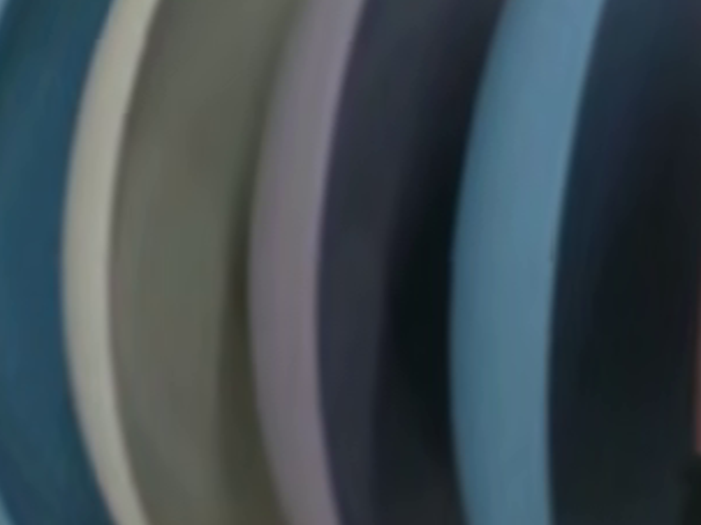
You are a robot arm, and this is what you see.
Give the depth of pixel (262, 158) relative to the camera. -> 0.220 meters.
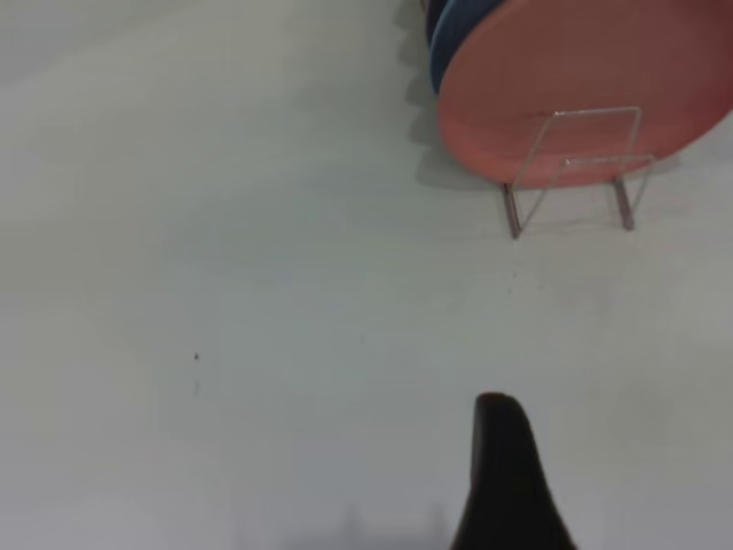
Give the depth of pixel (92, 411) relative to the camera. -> 0.497 meters.
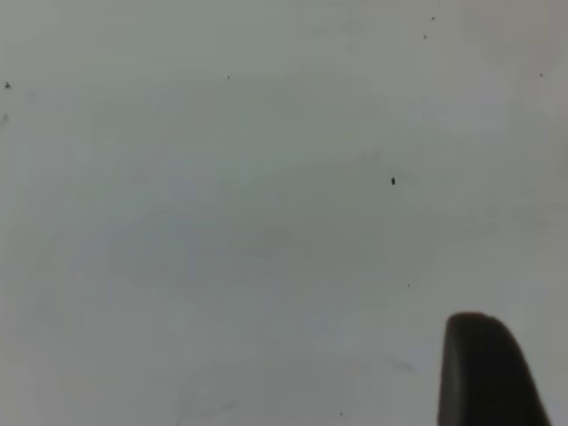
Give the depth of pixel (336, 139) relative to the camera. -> 0.478 meters.
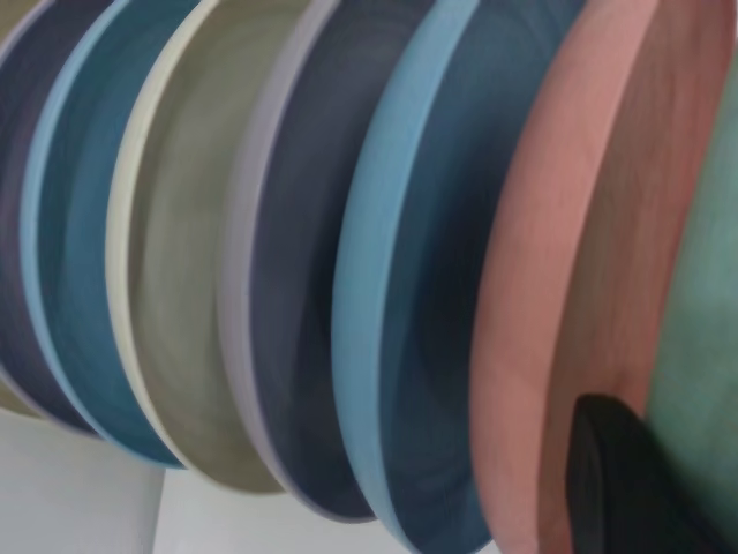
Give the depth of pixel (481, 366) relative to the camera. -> 0.146 meters.
